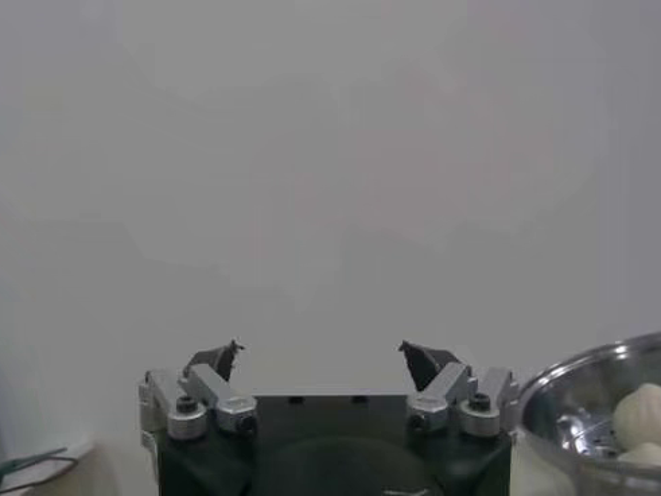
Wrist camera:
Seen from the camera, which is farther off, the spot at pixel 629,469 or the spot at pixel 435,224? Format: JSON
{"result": "spot at pixel 435,224"}

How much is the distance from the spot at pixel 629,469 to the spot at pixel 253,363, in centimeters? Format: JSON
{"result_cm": 52.3}

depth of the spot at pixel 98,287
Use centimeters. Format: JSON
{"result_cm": 74.0}

